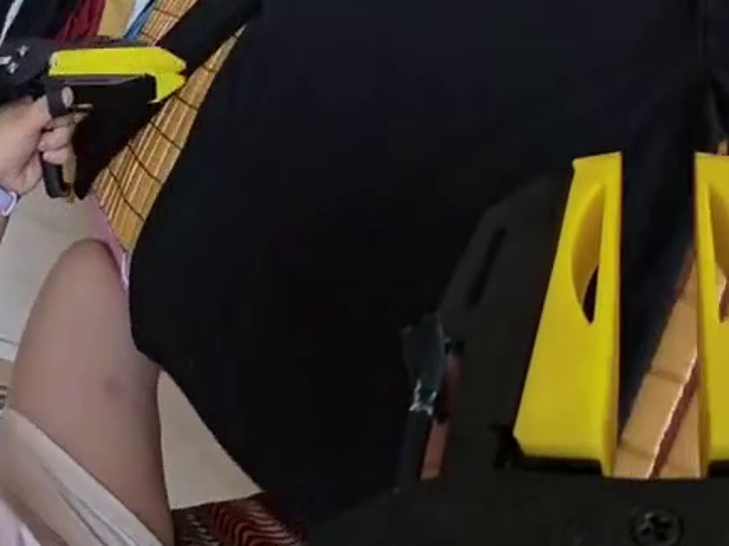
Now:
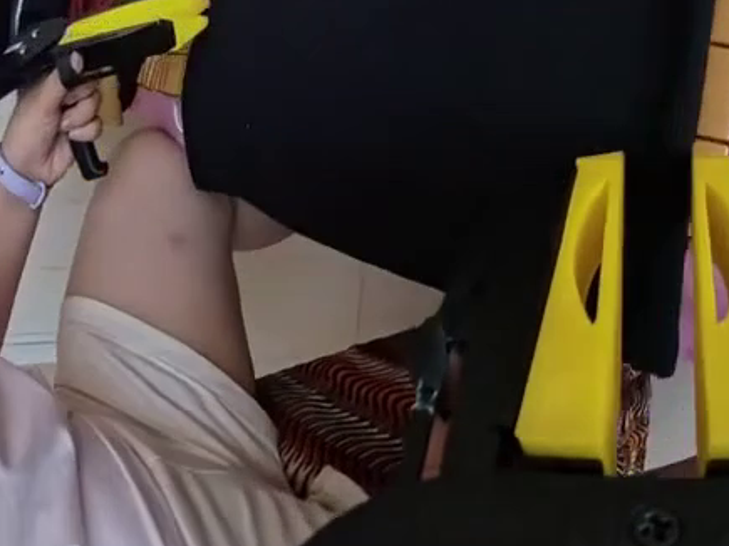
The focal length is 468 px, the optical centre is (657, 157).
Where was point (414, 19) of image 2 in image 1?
[348, 379]
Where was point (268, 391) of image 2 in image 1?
[182, 538]
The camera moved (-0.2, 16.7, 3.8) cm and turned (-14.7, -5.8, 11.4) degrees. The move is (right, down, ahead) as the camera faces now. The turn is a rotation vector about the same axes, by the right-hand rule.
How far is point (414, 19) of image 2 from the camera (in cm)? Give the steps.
Same point in image 1: (348, 379)
Lens distortion: too large to triangulate
Depth by eye ~ 22.3 cm
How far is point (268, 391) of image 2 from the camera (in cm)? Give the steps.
Same point in image 1: (182, 538)
Lens distortion: too large to triangulate
Depth by eye ~ 33.1 cm
